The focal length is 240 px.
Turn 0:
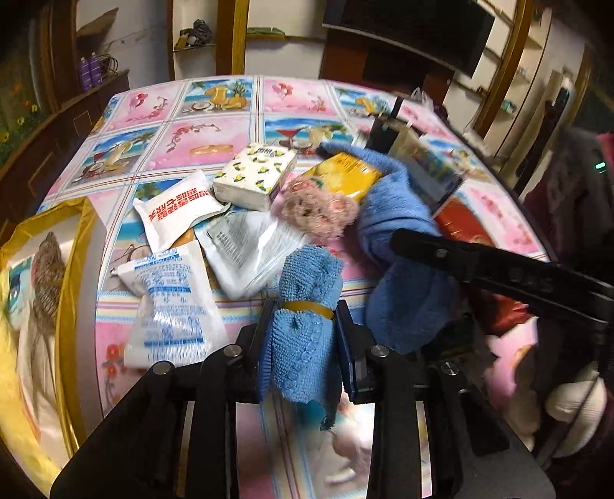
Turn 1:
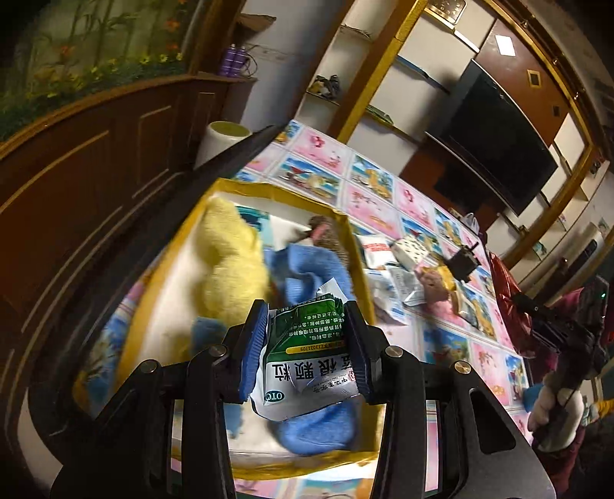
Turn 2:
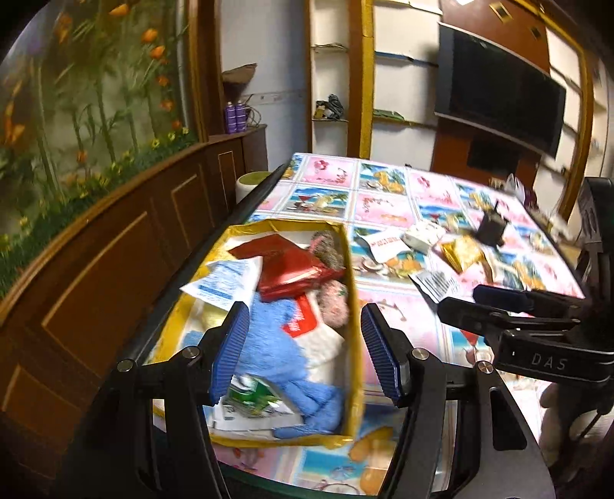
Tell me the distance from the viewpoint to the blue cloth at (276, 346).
17.6 centimeters
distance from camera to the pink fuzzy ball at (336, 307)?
23.4 centimeters
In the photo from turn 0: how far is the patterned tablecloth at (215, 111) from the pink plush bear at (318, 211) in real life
28.4 centimeters
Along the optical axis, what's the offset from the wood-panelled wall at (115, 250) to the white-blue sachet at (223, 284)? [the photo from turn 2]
-50.3 centimeters
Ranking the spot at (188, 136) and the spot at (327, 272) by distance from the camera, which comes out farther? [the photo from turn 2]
The spot at (188, 136)
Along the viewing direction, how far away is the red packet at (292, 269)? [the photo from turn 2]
24.1 centimeters
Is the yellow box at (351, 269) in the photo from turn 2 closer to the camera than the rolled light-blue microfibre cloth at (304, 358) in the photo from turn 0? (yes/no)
No
